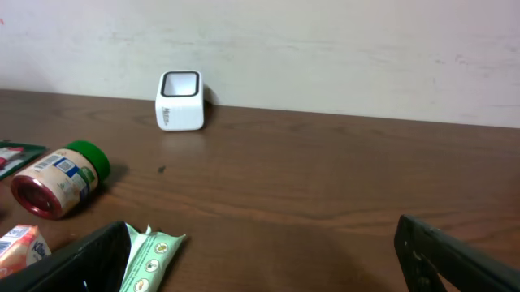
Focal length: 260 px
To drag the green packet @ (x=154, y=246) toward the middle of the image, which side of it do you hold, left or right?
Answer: Right.
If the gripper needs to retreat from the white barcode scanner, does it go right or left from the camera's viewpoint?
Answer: Right.
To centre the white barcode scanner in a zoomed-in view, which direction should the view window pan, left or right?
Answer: Left.
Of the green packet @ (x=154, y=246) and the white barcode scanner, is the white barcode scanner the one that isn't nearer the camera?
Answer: Yes.
